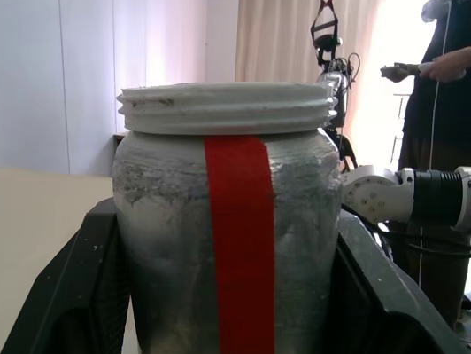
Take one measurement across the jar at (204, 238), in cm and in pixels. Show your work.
Physical size ≈ 4.1 cm
Edge pixels: (122, 238), (335, 238)
Size in the image = 335 - 122 = 213 px
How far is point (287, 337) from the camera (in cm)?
6.4
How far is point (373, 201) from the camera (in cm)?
33.9
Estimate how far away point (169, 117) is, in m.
0.06
